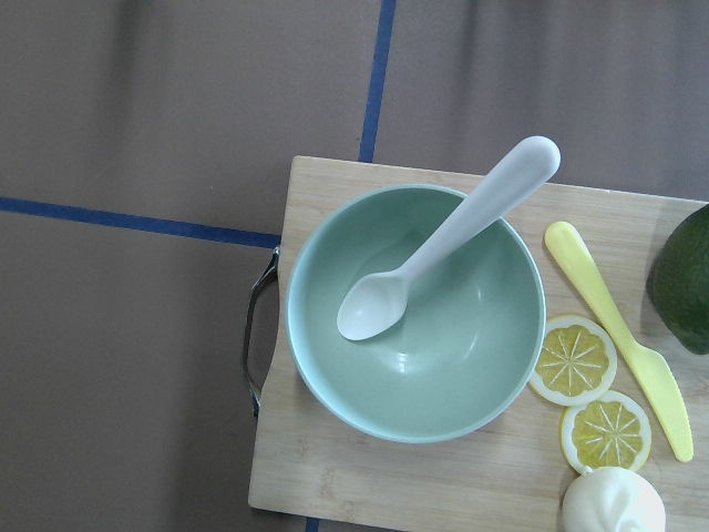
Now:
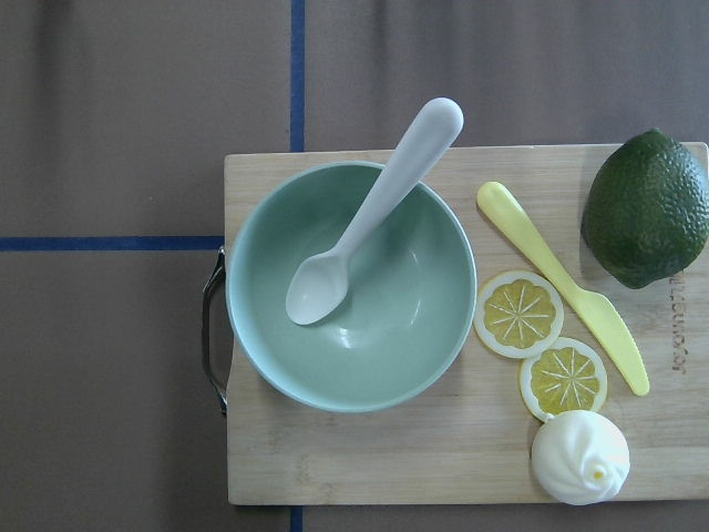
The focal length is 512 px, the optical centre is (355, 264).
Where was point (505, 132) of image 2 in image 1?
[581, 171]
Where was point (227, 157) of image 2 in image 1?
[295, 158]
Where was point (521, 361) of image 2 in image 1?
[565, 409]
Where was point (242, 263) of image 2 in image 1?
[304, 268]
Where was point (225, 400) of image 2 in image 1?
[258, 402]
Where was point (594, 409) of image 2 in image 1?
[633, 468]
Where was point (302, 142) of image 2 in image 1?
[372, 152]
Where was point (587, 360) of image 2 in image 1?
[634, 418]
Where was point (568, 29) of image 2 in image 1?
[662, 75]
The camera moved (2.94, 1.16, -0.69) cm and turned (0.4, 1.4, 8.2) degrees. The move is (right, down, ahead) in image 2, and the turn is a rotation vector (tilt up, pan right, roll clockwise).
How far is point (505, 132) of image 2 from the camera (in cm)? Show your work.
In image 1: (581, 171)
Lens distortion: small
With the camera's turn undone = (581, 171) rotated by (-0.4, -1.4, -8.2) degrees = (551, 146)
Shift in x = 551 - 505 = 46 px
Pixels from centre = 551 - 355 = 196 px
Depth = (focal length * move right - pixels from centre * move ahead) / shift = (512 * 2.94 - 196 * (-0.69)) / 46 = (1505.28 - (-135.24)) / 46 = 1640.52 / 46 = 35.7 cm
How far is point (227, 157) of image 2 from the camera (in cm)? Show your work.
In image 1: (295, 158)
Lens distortion: small
With the camera's turn undone = (295, 158) rotated by (-0.4, -1.4, -8.2) degrees = (268, 172)
Shift in x = 268 - 227 = 41 px
Pixels from centre = 268 - 355 = -87 px
Depth = (focal length * move right - pixels from centre * move ahead) / shift = (512 * 2.94 - (-87) * (-0.69)) / 41 = (1505.28 - 60.03) / 41 = 1445.25 / 41 = 35.2 cm
